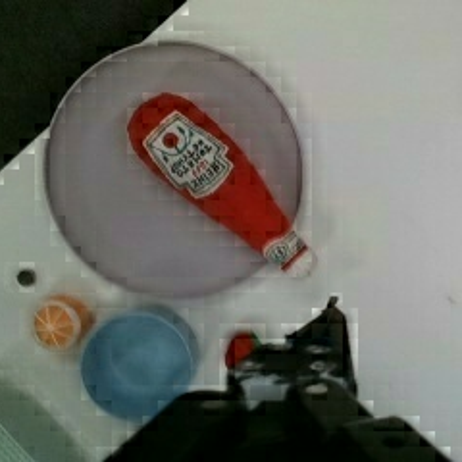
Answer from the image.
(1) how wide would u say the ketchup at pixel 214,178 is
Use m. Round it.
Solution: Somewhere near 0.06 m.
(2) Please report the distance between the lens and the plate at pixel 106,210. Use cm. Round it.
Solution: 57 cm from the camera.
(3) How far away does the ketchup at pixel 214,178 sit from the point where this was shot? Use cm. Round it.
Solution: About 54 cm.
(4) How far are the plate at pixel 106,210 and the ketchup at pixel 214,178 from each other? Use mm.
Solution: Looks like 116 mm.
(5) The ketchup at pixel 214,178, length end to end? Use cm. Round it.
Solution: It measures roughly 21 cm.
